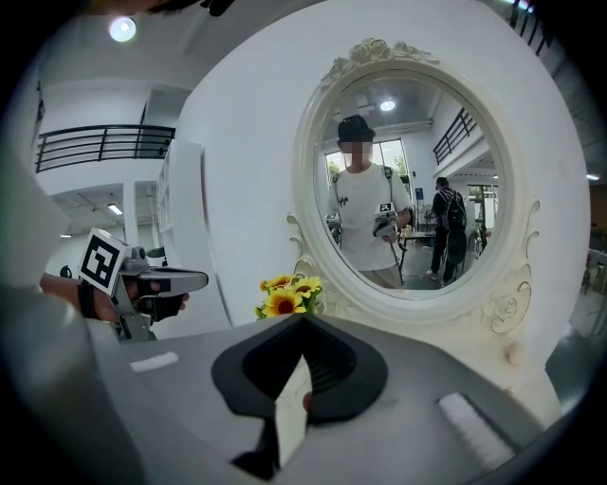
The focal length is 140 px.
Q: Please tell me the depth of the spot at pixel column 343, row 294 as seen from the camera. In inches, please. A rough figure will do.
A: 13
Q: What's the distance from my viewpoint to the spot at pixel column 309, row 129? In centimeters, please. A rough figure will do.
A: 30
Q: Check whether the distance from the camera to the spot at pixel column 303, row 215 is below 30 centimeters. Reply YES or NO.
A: NO
